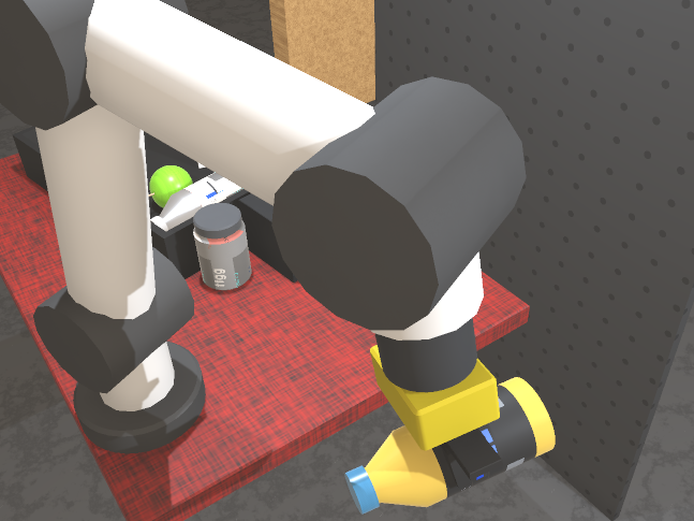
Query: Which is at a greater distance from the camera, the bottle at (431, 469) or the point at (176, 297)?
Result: the point at (176, 297)
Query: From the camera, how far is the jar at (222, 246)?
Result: approximately 87.7 cm
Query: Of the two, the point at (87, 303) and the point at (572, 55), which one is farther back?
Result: the point at (572, 55)
